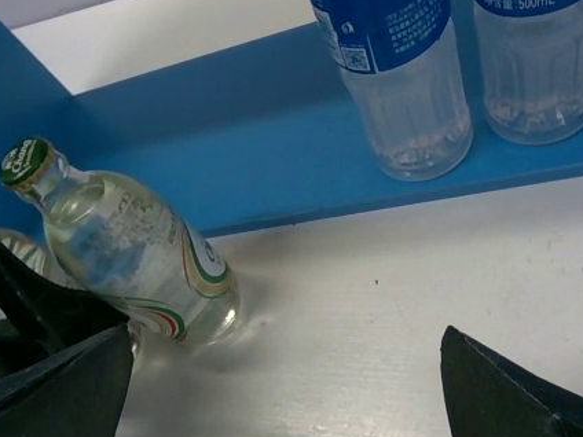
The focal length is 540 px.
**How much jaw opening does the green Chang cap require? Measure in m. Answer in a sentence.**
I'd estimate 0.026 meters.

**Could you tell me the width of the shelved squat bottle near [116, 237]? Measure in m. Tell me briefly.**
Maybe 0.060 meters.

